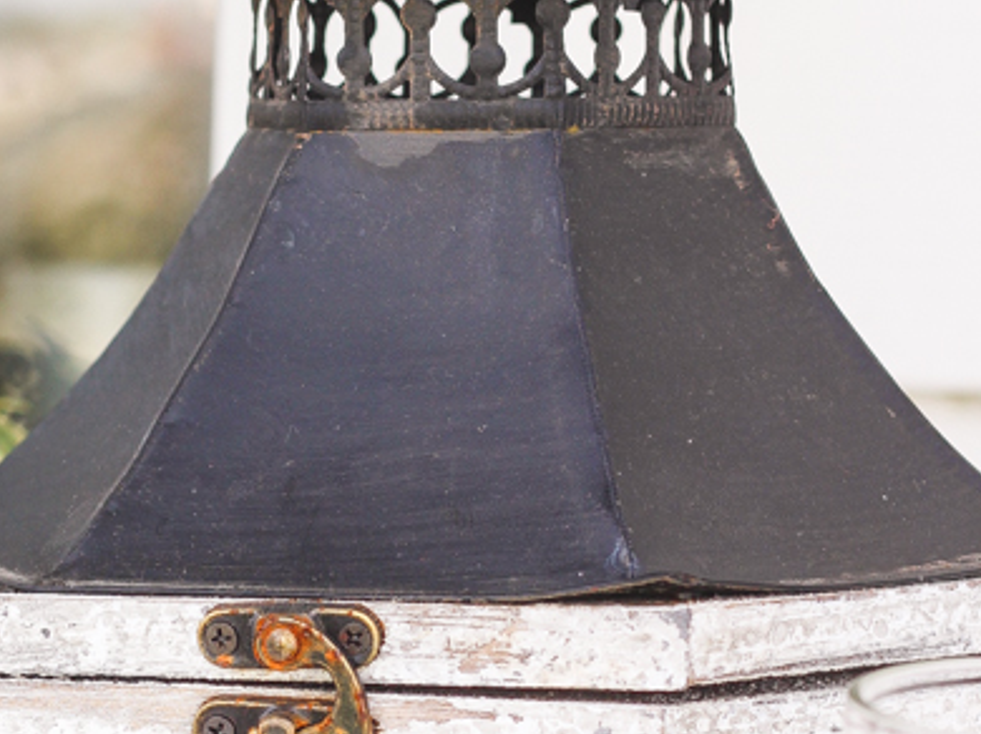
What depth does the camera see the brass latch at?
75.7 cm

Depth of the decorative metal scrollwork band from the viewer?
80.3 cm

